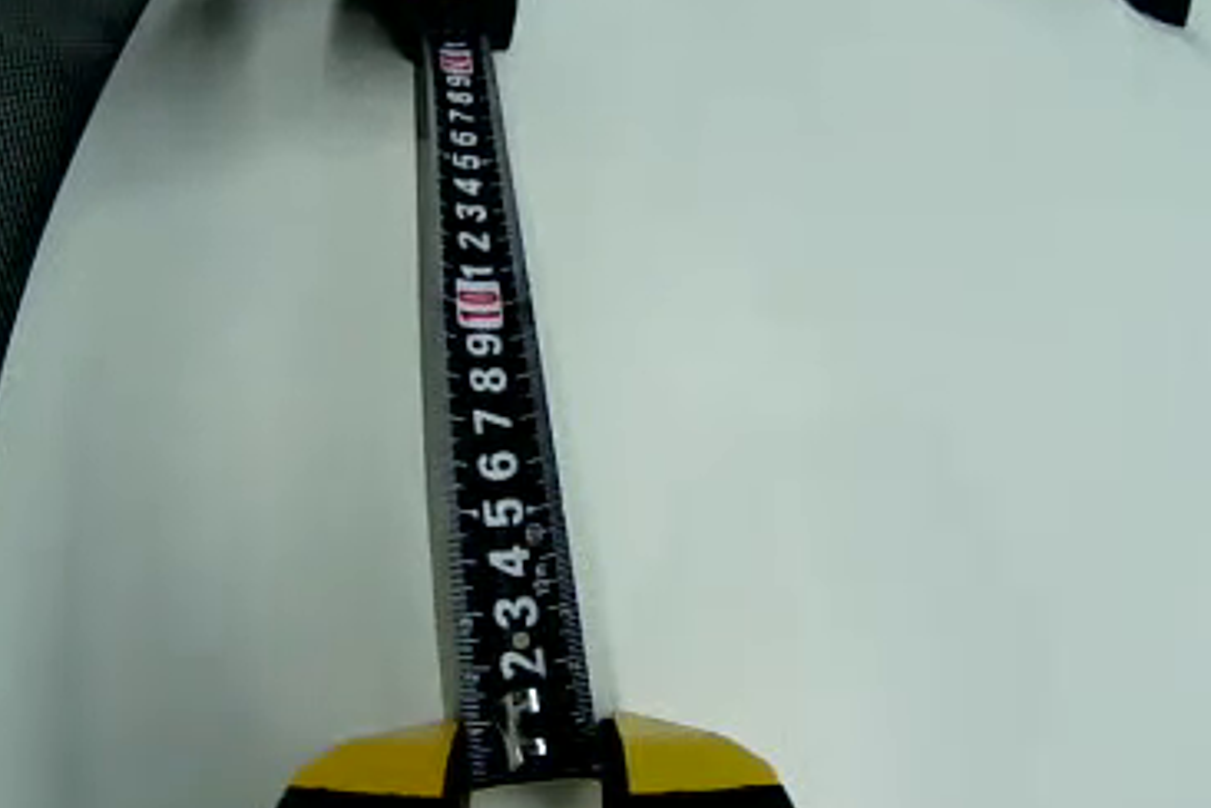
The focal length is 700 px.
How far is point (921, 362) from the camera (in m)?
0.160
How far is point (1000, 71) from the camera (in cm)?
22.3
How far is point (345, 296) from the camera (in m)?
0.176
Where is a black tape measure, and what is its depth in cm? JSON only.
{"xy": [527, 713], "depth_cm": 11.5}
